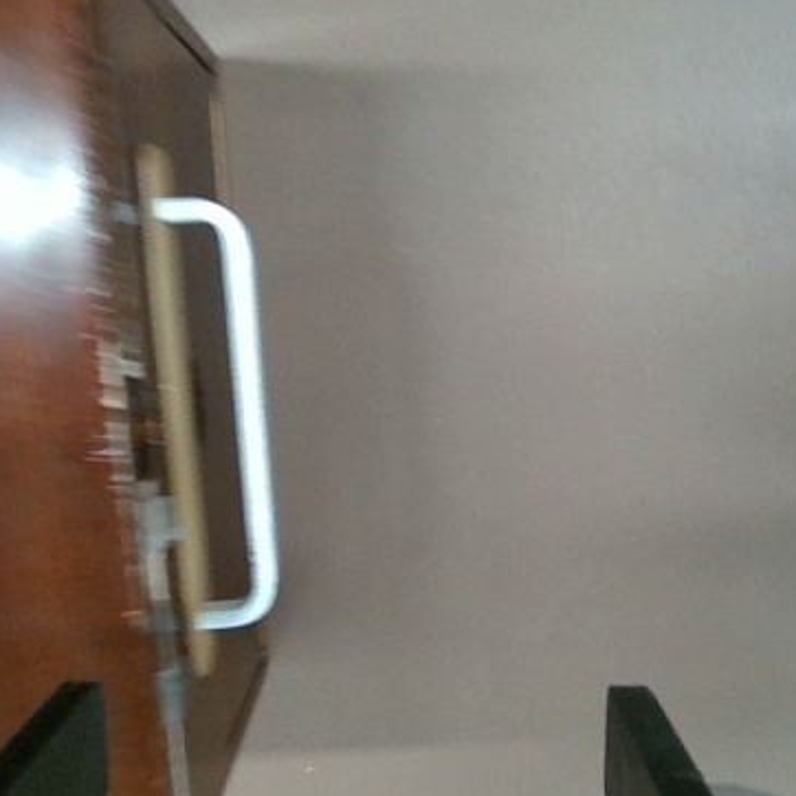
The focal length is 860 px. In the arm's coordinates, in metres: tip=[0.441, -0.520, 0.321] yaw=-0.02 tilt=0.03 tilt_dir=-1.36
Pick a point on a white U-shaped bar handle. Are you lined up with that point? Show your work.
White U-shaped bar handle: at (174, 212)
Going straight down, the gripper lands at: (388, 454)
Gap right in the image ≈ -0.073 m
Gap up in the image ≈ 0.119 m
Image right, in the arm's axes = (cos(yaw), sin(yaw)) = (cos(-0.02), sin(-0.02)) = (1.000, -0.020)
Image up, in the arm's axes = (-sin(yaw), cos(yaw)) = (0.020, 1.000)
Move = gap right * image right + gap up * image up = -0.073 * (1.000, -0.020) + 0.119 * (0.020, 1.000) = (-0.071, 0.120) m
Goal = tip + move = (0.441, -0.520) + (-0.071, 0.120) = (0.370, -0.400) m
Length of the move = sqrt((-0.071)^2 + 0.120^2) = 0.139 m
Lined up (within 0.02 m)? 0.139 >= 0.02, so no
